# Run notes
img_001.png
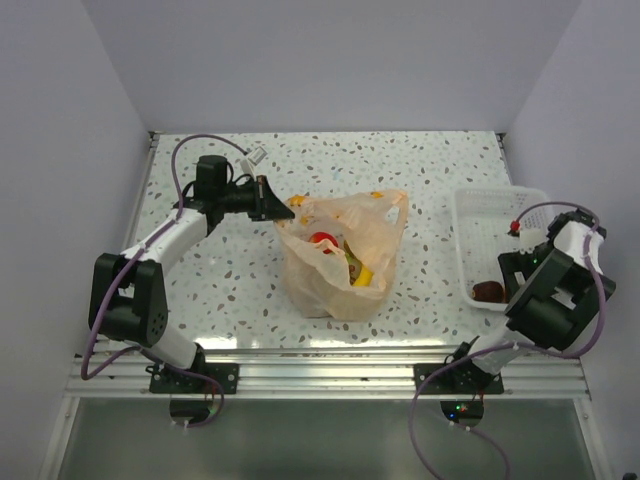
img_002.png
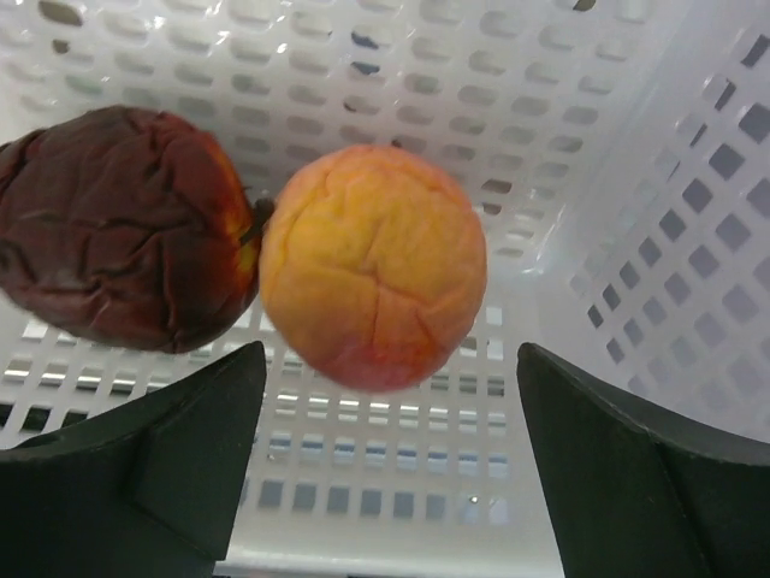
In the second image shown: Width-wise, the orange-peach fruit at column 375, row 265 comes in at 2.3 in.
